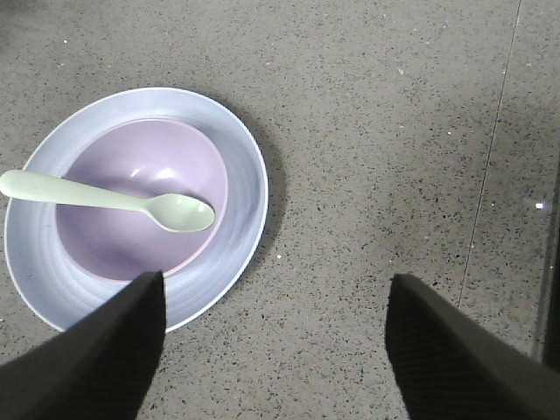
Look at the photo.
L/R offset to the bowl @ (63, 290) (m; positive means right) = -0.174
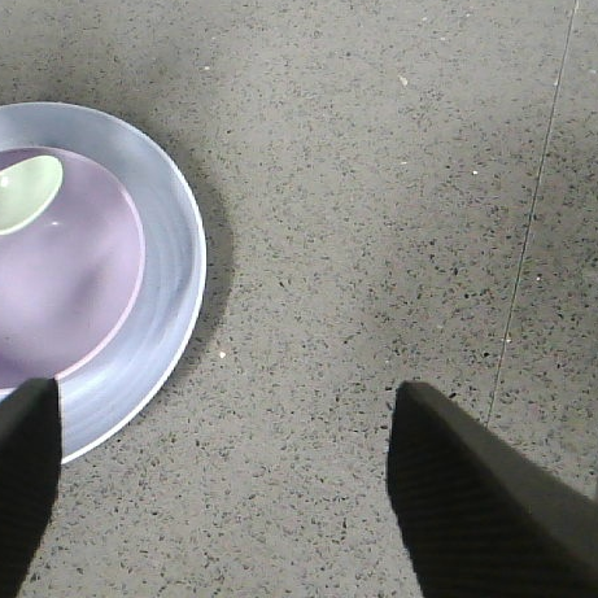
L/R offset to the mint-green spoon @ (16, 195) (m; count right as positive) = -0.097
